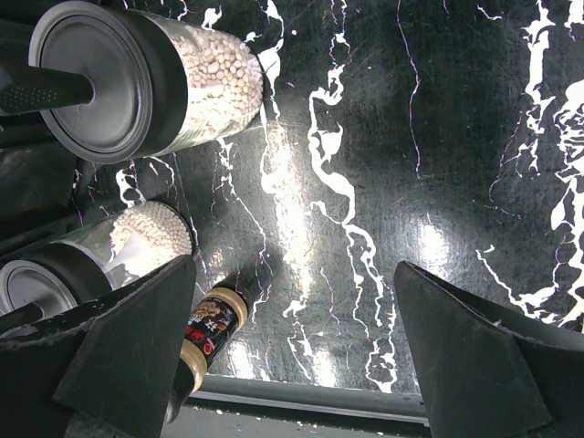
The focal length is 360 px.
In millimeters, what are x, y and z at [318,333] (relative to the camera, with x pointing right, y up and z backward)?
(18, -88, -283)

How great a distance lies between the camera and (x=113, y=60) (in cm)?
13.3

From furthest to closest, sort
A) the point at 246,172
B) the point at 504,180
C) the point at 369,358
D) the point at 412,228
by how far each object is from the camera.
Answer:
the point at 369,358
the point at 246,172
the point at 412,228
the point at 504,180

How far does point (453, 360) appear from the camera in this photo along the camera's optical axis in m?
0.09

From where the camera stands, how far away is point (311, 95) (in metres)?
0.22

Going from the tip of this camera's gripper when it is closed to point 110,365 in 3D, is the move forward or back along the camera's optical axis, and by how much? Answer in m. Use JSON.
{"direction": "back", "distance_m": 0.065}

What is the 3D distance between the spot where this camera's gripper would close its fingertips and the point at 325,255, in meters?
0.11

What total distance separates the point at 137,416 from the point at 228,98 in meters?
0.15

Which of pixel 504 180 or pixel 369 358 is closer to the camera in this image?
pixel 504 180

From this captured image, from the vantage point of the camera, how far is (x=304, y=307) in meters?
0.28

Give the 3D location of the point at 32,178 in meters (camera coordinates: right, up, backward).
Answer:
(-0.193, 0.033, -0.259)

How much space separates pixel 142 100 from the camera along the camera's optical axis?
13.7cm

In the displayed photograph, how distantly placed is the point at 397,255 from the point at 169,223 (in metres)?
0.17

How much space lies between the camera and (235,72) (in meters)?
0.20

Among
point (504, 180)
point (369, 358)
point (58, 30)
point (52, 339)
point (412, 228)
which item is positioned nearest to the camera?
point (52, 339)

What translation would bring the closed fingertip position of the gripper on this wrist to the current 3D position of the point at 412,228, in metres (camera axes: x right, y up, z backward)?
(0.077, 0.016, -0.081)

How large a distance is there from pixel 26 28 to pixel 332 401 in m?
0.35

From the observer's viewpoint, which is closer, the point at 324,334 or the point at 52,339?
the point at 52,339

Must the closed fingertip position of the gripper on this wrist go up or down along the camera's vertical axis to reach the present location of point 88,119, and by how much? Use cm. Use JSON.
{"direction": "up", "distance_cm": 6.1}

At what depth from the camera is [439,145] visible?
209mm

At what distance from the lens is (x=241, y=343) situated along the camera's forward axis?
1.026ft

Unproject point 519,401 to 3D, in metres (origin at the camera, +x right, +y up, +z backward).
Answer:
(0.041, -0.033, -0.065)

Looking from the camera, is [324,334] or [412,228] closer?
[412,228]

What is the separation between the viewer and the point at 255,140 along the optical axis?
0.24 m

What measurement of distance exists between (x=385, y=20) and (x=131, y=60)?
13.7 centimetres

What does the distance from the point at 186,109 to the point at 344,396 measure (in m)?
0.28

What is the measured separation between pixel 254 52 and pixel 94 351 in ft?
0.66
